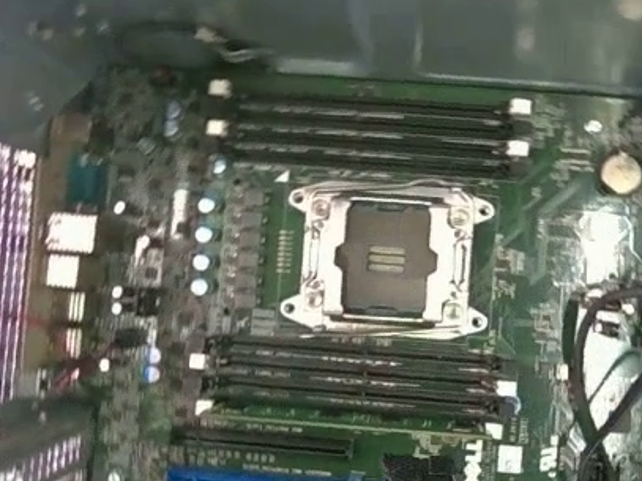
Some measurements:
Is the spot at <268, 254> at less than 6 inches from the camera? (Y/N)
N

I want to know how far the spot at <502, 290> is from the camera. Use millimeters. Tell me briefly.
In this image, the depth of the spot at <502, 290> is roughly 303 millimeters.

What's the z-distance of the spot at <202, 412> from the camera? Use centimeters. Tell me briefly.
Relative to the camera, the spot at <202, 412> sits at a depth of 30.0 centimeters.

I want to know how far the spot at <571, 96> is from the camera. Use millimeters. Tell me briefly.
The distance between the lens and the spot at <571, 96> is 304 millimeters.

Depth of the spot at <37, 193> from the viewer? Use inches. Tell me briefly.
From where the picture was taken, the spot at <37, 193> is about 12.0 inches away.

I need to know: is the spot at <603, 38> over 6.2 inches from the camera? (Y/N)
Y

